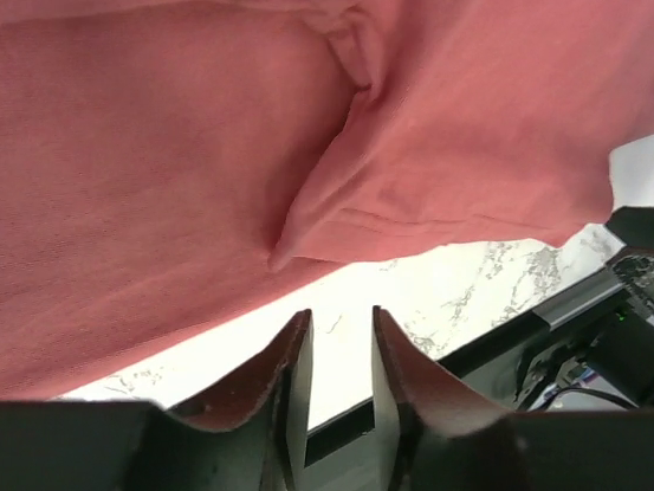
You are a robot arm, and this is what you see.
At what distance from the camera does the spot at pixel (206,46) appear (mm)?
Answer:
roughly 126 millimeters
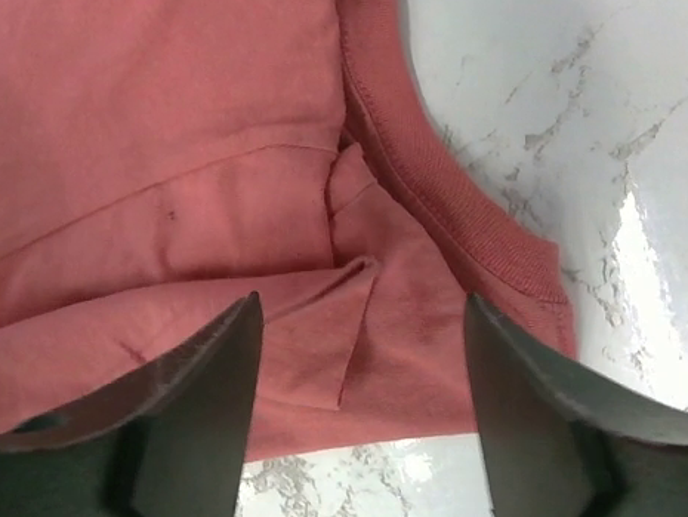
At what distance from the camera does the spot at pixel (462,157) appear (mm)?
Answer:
roughly 192 millimeters
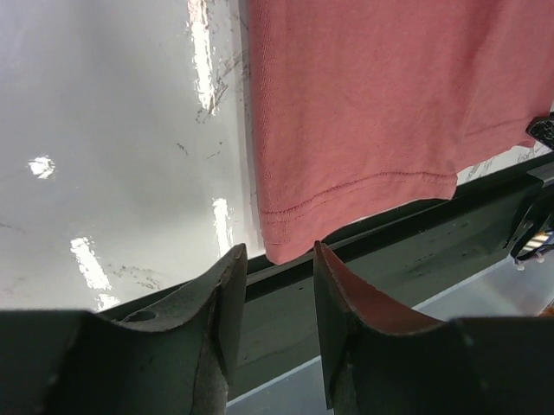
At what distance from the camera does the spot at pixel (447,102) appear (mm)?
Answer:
roughly 187 millimeters
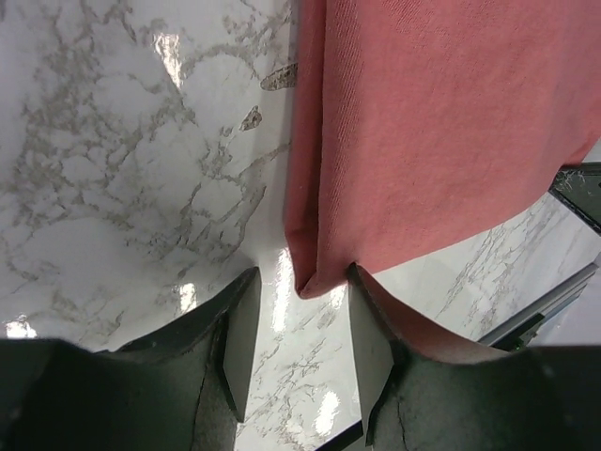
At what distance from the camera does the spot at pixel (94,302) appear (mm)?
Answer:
roughly 116 millimeters
